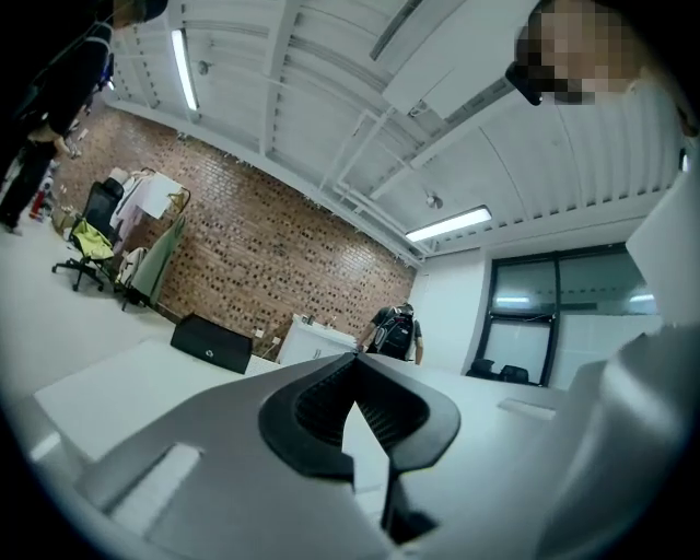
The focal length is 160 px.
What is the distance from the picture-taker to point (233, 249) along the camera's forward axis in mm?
1841

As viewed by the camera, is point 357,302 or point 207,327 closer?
point 207,327

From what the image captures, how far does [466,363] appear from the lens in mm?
1665

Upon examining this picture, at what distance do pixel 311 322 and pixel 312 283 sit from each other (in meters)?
0.533

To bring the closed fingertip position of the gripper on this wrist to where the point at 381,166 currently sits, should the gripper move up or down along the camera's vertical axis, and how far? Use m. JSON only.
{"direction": "up", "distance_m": 1.451}

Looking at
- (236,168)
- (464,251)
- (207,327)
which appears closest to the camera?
(207,327)

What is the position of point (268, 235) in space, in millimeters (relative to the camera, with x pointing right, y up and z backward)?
(-1129, 549, -2049)

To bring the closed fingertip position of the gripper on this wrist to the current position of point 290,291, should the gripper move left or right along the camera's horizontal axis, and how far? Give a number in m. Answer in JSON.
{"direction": "left", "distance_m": 0.844}

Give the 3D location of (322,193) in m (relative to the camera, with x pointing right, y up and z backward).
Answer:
(-0.458, 1.273, -2.332)

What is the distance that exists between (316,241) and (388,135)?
163.7 cm

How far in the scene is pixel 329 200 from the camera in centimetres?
235.6

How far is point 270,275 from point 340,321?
1.206 meters

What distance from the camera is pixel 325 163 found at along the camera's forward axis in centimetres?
211.5

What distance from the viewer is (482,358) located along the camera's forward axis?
67.89 inches

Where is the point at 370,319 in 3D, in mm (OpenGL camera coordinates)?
(300, -727, -2671)

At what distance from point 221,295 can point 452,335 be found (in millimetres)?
3061

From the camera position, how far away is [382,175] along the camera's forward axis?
1979 mm

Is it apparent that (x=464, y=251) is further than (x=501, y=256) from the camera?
Yes

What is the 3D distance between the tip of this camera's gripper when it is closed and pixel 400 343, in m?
1.358

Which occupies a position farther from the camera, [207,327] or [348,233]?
[348,233]

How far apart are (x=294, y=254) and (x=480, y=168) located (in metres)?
2.478

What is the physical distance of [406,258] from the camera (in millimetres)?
3074

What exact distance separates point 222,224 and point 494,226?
3731 millimetres

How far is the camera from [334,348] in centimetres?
188.7

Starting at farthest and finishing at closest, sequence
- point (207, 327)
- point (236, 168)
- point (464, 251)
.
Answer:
point (464, 251) > point (236, 168) > point (207, 327)

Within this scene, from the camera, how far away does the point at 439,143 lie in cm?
115.6

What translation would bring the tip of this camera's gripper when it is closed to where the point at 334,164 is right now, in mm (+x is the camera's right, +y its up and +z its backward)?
(-219, 1361, -1591)
